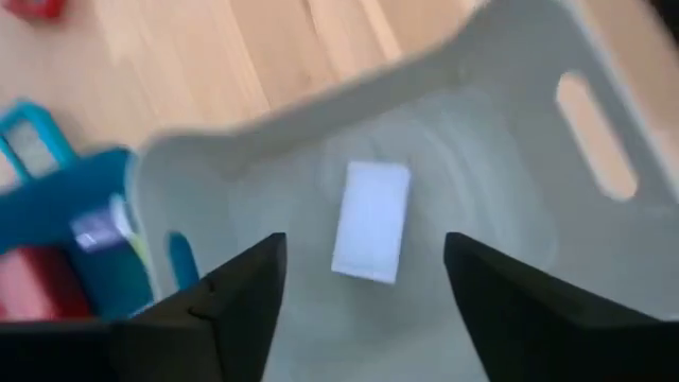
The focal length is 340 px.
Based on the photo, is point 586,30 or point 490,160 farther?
point 490,160

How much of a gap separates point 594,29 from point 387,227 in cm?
17.3

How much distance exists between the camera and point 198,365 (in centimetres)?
5.3

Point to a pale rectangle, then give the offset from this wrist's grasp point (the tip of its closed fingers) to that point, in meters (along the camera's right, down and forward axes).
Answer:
(370, 221), offset (0.009, 0.001, 0.098)

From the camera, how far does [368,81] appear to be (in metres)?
0.189

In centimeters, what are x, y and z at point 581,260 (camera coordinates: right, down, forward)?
(12.4, 3.7, 17.4)

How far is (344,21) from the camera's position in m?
0.223

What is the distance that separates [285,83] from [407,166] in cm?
9.4

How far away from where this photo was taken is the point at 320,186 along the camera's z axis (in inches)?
8.37

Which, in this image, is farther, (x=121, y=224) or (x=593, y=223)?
(x=121, y=224)

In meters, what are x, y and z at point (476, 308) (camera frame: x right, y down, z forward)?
(0.035, 0.030, 0.086)

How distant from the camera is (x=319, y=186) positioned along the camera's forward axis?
213mm

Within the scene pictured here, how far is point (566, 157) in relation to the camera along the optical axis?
184 millimetres

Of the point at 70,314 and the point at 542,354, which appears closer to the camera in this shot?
the point at 542,354

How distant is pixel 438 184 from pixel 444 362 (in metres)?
0.102

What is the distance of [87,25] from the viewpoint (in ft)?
0.793

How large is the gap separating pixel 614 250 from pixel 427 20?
0.164 m

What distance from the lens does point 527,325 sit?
6.7cm
